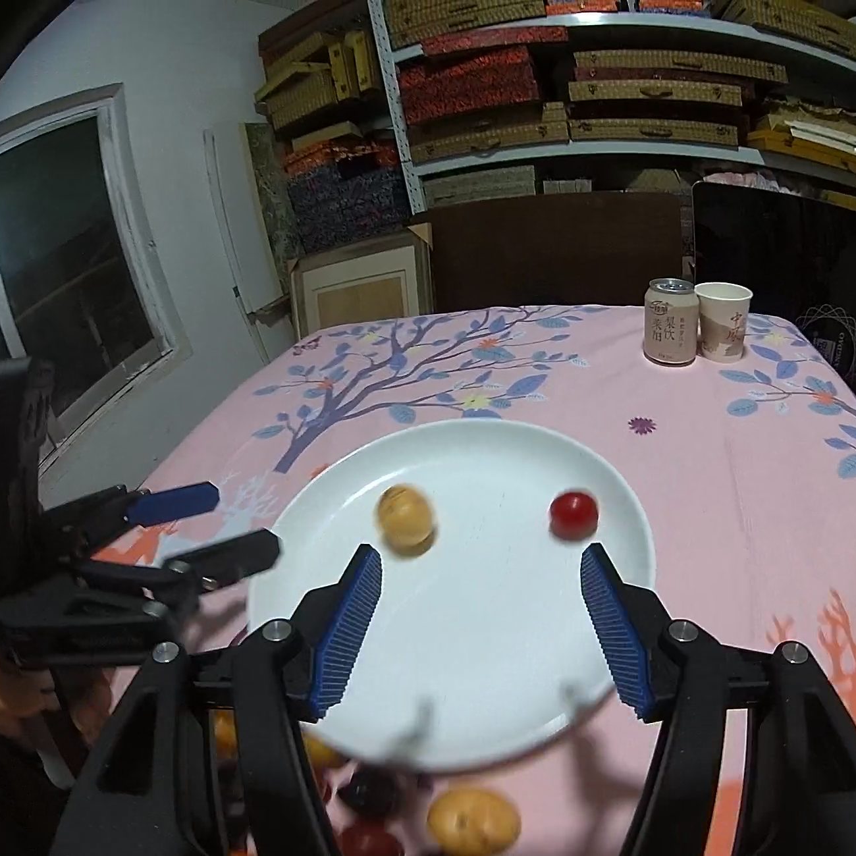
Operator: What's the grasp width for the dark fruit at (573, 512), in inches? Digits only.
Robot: 1.2
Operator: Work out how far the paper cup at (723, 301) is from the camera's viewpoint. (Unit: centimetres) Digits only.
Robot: 36.9
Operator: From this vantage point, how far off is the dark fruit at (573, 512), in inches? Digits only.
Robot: 9.8
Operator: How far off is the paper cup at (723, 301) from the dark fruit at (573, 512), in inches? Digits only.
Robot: 12.4
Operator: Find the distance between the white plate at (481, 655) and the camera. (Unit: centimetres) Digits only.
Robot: 20.7
